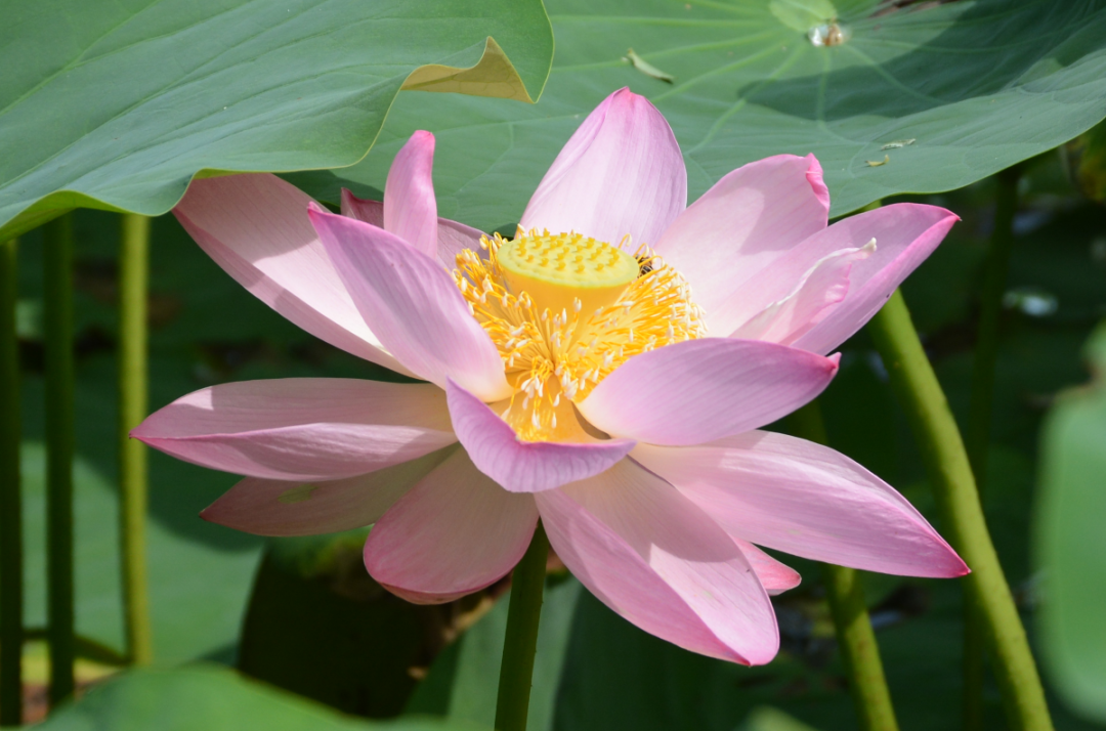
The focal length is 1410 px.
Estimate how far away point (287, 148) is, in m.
0.32
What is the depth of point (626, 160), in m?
0.38
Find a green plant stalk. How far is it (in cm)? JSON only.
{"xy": [58, 450], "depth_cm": 48.2}
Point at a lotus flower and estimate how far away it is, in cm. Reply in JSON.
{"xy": [564, 382], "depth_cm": 34.2}
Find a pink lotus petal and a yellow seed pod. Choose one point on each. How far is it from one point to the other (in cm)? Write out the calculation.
Pink lotus petal: pixel (805, 505), depth ~ 30.6 cm
Yellow seed pod: pixel (566, 270), depth ~ 34.3 cm
Gap across the image ~ 7.4 cm
Depth gap = 34.3 - 30.6 = 3.7 cm
Straight-line distance = sqrt(gap across the image**2 + depth gap**2) = sqrt(7.4**2 + 3.7**2) = 8.3 cm
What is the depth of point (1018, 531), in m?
0.64
